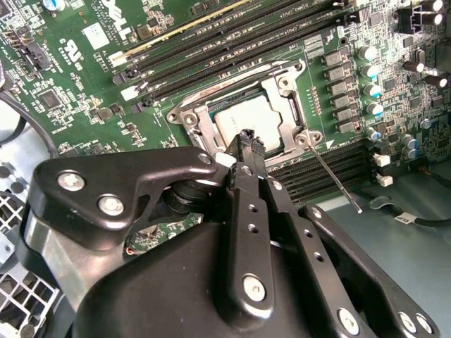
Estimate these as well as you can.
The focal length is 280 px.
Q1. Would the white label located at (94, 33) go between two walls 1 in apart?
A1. yes

